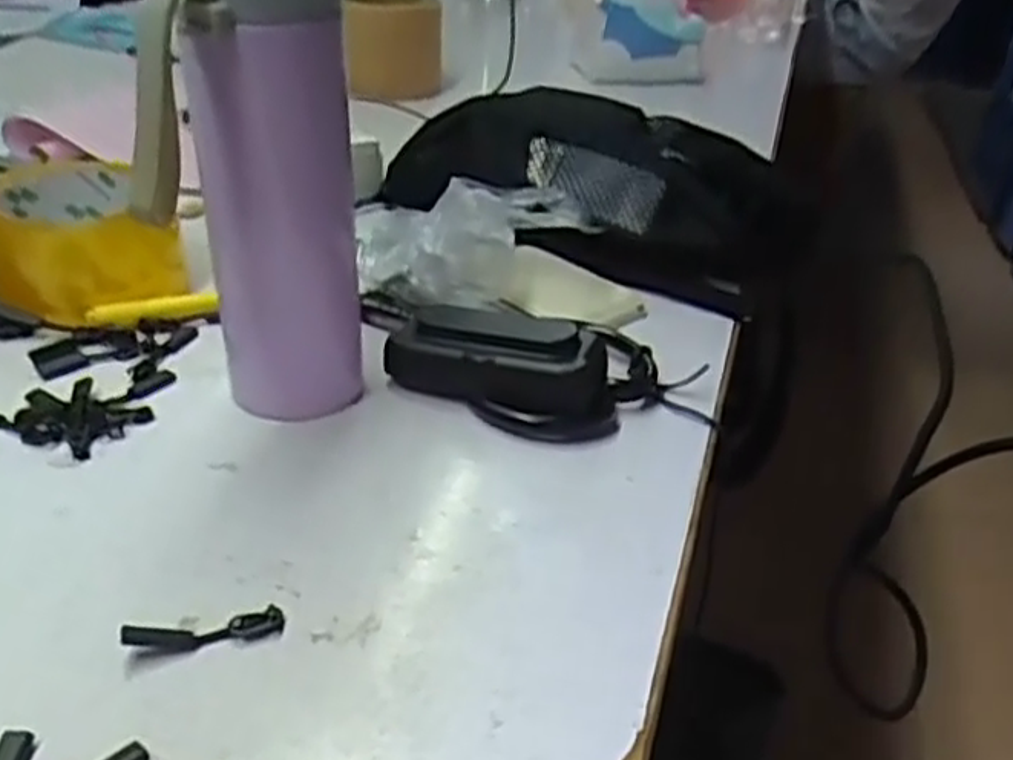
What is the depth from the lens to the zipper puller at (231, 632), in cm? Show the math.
Edge pixels: (121, 643), (285, 620)
Real span across the line of sight ≈ 5.9 cm
Span in the image = √((285 − 121)² + (643 − 620)²) = 166 px
Focal length ≈ 950 px
Distance = focal length × real span / span in the image = 950 × 5.9 / 166 = 33.8 cm
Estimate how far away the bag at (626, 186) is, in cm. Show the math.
Edge pixels: (418, 127), (800, 257)
Real span across the line of sight ≈ 25.8 cm
Span in the image = √((800 − 418)² + (257 − 127)²) = 404 px
Distance = focal length × real span / span in the image = 950 × 25.8 / 404 = 60.7 cm
